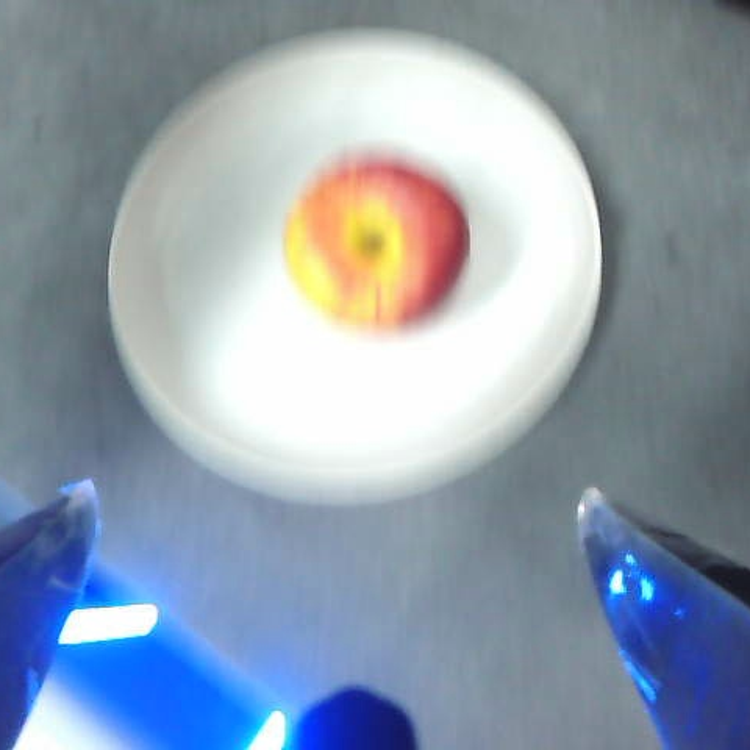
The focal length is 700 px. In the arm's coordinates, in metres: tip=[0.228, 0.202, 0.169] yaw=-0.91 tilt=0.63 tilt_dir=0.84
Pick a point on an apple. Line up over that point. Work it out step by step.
Apple: at (378, 233)
Where the gripper would land: (388, 531)
Offset right in the image ≈ 0.001 m
Offset up in the image ≈ 0.098 m
Image right, in the arm's axes = (cos(yaw), sin(yaw)) = (cos(-0.91), sin(-0.91)) = (0.614, -0.790)
Image up, in the arm's axes = (-sin(yaw), cos(yaw)) = (0.790, 0.614)
Move = offset right × image right + offset up × image up = 0.001 × (0.614, -0.790) + 0.098 × (0.790, 0.614) = (0.078, 0.059) m
Target = tip + move = (0.228, 0.202) + (0.078, 0.059) = (0.306, 0.261) m
Distance to move = √(0.078² + 0.059²) = 0.098 m
Lined up to begin with (within 0.02 m)? 0.098 ≥ 0.02, so no
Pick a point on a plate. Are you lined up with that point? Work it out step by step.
Plate: at (297, 405)
Where the gripper would land: (388, 531)
Offset right in the image ≈ -0.039 m
Offset up in the image ≈ 0.051 m
Image right, in the arm's axes = (cos(yaw), sin(yaw)) = (cos(-0.91), sin(-0.91)) = (0.614, -0.790)
Image up, in the arm's axes = (-sin(yaw), cos(yaw)) = (0.790, 0.614)
Move = offset right × image right + offset up × image up = -0.039 × (0.614, -0.790) + 0.051 × (0.790, 0.614) = (0.016, 0.062) m
Target = tip + move = (0.228, 0.202) + (0.016, 0.062) = (0.244, 0.264) m
Distance to move = √(0.016² + 0.062²) = 0.064 m
Lined up (within 0.02 m)? 0.064 ≥ 0.02, so no
